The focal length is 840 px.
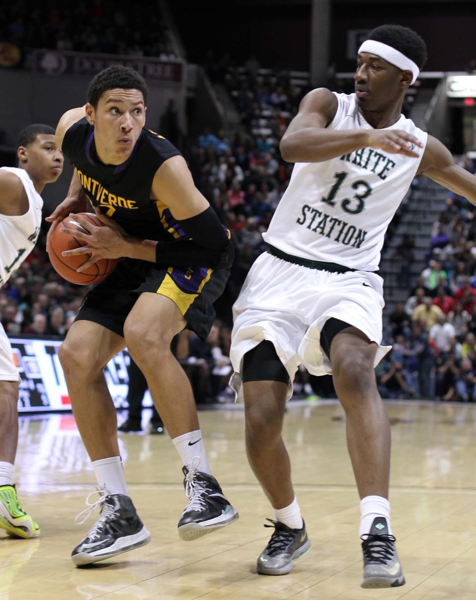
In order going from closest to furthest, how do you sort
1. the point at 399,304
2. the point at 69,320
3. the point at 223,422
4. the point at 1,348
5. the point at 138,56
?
the point at 1,348 < the point at 223,422 < the point at 69,320 < the point at 399,304 < the point at 138,56

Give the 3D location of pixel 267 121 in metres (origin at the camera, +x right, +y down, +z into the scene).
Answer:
(0.80, -4.83, 22.69)

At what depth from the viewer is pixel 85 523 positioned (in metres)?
4.49

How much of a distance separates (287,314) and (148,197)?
780 millimetres

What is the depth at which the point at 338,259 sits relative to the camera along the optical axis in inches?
140

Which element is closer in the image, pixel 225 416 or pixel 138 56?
pixel 225 416

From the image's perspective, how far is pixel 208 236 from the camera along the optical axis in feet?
11.9

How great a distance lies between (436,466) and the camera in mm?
6980

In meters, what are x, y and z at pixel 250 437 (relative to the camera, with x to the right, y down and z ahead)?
(0.05, 0.57, 3.49)

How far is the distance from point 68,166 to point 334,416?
10235 mm

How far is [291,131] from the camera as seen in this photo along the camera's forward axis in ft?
10.9

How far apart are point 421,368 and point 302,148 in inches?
502

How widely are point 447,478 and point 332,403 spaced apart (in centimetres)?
829

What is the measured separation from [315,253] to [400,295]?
15277 mm

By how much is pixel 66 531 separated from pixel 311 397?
37.7 ft

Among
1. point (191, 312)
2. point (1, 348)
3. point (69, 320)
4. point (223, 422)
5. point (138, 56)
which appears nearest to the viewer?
point (191, 312)

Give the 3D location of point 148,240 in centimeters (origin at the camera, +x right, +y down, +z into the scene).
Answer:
(-40, -26, 371)

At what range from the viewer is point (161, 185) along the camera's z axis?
3.55 metres

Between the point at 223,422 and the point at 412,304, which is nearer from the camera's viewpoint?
the point at 223,422

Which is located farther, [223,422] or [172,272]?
[223,422]

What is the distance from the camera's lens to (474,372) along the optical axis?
1502 cm

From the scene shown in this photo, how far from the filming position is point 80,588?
317 cm

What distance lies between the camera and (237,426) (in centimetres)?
1017
